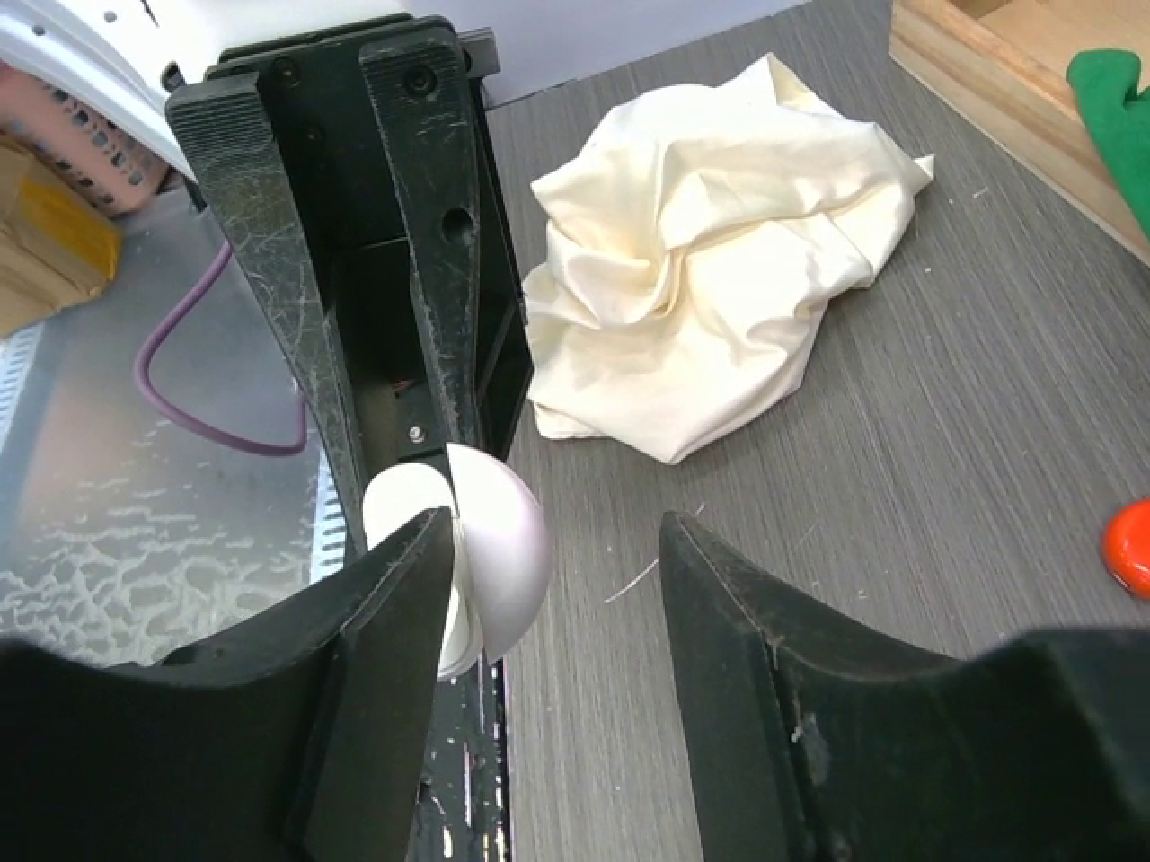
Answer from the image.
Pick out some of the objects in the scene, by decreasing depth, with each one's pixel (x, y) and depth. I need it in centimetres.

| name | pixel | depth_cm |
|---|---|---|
| brown cardboard package | [58, 252] | 64.4 |
| wooden box | [1001, 65] | 41.8 |
| cream cloth | [699, 241] | 40.6 |
| red round object | [1125, 546] | 31.6 |

